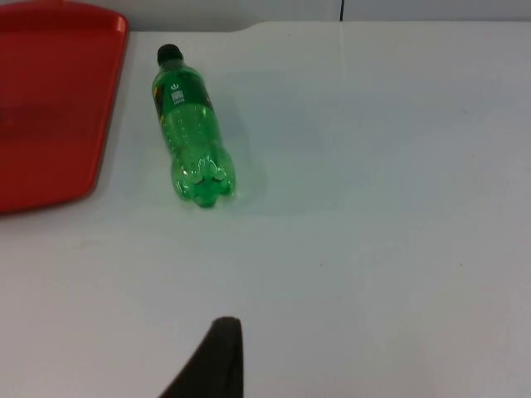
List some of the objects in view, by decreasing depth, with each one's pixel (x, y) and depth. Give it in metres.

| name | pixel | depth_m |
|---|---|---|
| red plastic tray | [60, 62] | 0.663 |
| green plastic bottle | [202, 171] | 0.476 |

